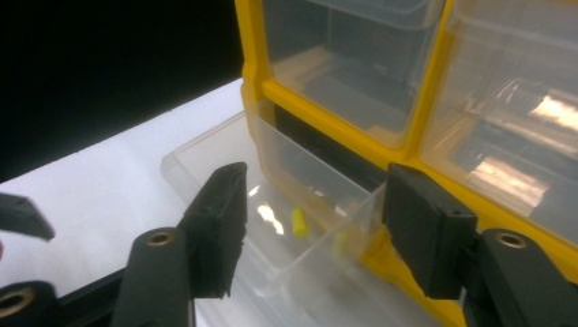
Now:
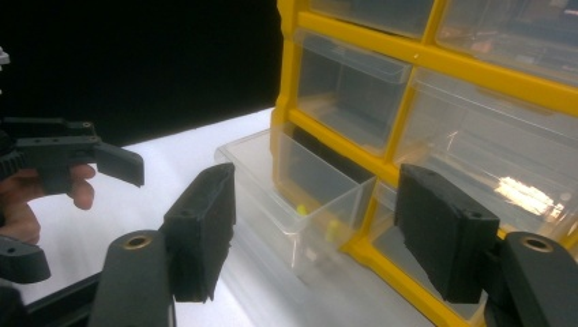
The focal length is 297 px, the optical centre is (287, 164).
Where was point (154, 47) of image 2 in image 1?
[89, 16]
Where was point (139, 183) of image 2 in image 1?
[46, 236]
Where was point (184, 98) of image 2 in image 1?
[149, 76]
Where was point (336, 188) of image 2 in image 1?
[337, 193]
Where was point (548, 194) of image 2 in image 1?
out of view
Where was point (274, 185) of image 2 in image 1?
[263, 182]
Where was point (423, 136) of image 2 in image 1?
[470, 116]
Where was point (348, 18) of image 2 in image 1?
out of view
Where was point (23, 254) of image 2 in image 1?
moved
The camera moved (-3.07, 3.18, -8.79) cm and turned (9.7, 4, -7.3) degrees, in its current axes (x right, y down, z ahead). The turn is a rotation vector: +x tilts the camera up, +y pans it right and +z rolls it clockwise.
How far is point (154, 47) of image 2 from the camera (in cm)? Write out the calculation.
Match in image 1: (89, 16)
Lens distortion: small
Corrected for the turn = (89, 16) rotated by (-9.7, -4, 7.3) degrees = (91, 45)
Shift in x = 91 - 154 = -63 px
Pixels from centre = 91 - 287 = -196 px
Depth = (focal length · move right - pixels from centre · move ahead) / shift = (297 · (-3.07) - (-196) · (-8.79)) / (-63) = (-911.79 - 1722.84) / (-63) = -2634.63 / (-63) = 41.8 cm
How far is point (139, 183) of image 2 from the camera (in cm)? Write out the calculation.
Match in image 1: (46, 236)
Lens distortion: small
Corrected for the turn = (46, 236) rotated by (-9.7, -4, 7.3) degrees = (-16, 261)
Shift in x = -16 - 139 = -155 px
Pixels from centre = -16 - 287 = -303 px
Depth = (focal length · move right - pixels from centre · move ahead) / shift = (297 · (-3.07) - (-303) · (-8.79)) / (-155) = (-911.79 - 2663.37) / (-155) = -3575.16 / (-155) = 23.1 cm
